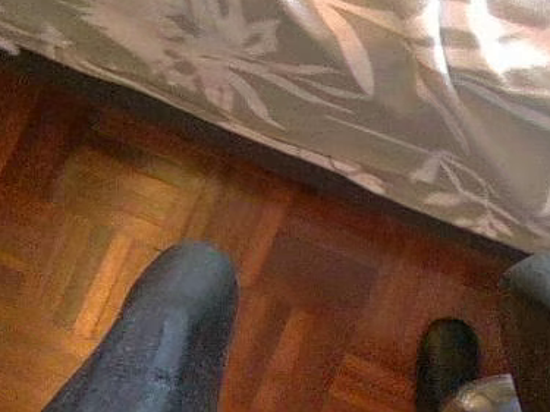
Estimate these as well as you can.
**Question:** depth from camera for the spot at pixel (393, 387)
**Answer:** 26.3 inches, roughly.

**Question:** distance from the spot at pixel (393, 387) to the spot at pixel (361, 324)?
**Answer:** Approximately 3.2 inches.

**Question:** Give me the depth of the spot at pixel (343, 220).
**Answer:** Somewhere near 27.3 inches.

